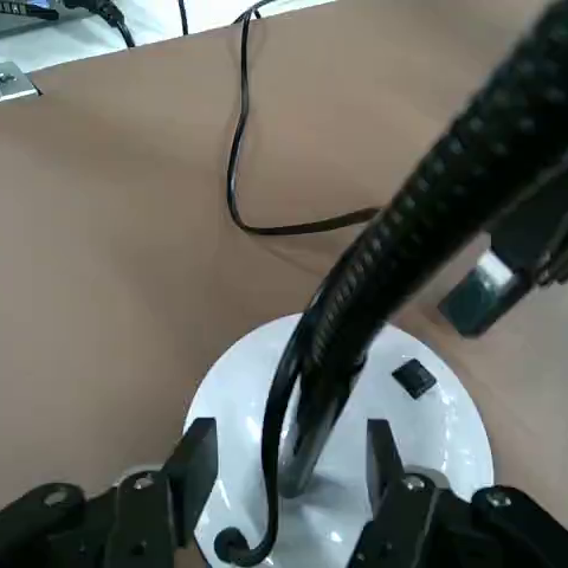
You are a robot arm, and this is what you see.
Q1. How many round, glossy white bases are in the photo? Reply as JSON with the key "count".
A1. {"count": 1}

Q2. Depth to the object seen at (415,380), please. Tell me briefly.
A2. 21.9 centimeters from the camera.

Q3. I'm wondering whether the object seen at (415,380) is less wide than 3 centimeters. (Y/N)
A3. Y.

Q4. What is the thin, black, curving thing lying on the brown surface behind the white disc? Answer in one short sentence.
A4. It is a black cable.

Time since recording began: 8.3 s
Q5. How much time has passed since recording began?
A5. 8.3 seconds

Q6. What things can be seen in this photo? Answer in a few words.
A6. Gripper jaws, white round base, thick black tube, black cables, brown surface

